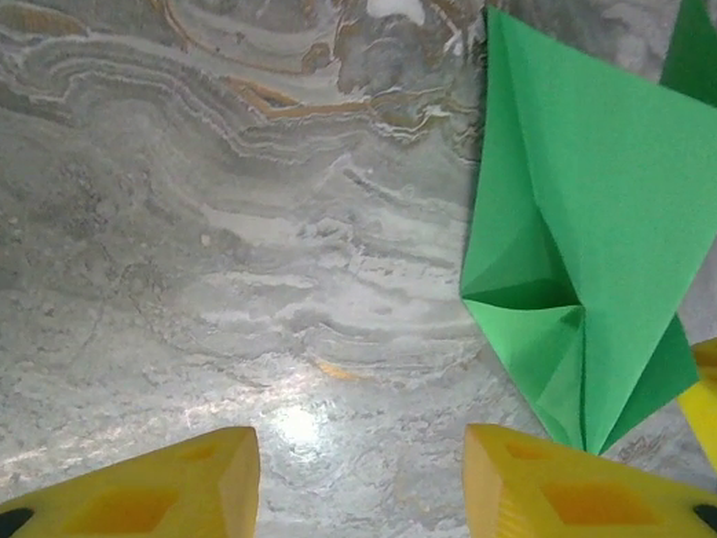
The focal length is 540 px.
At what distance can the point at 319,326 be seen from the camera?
6.23 inches

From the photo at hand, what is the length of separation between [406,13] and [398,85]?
0.070ft

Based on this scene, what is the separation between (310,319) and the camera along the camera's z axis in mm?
156

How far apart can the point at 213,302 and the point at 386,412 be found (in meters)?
0.07

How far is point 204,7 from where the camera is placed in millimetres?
123

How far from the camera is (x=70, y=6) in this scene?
10.7 cm

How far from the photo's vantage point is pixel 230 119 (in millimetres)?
131

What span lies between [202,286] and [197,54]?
0.183 ft

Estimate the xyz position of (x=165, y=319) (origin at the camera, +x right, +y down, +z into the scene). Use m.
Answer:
(-0.047, 0.012, 0.131)

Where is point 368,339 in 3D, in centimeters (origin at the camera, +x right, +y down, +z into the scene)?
(0.3, 2.2, 17.0)

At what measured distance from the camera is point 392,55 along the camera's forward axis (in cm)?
15.7

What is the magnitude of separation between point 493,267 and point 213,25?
0.402 ft

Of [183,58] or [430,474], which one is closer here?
[183,58]

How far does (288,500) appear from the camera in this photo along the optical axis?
16.3 centimetres

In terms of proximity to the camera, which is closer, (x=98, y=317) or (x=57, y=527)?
(x=57, y=527)

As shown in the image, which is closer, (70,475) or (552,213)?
(70,475)

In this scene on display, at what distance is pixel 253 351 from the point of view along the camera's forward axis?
0.15 metres

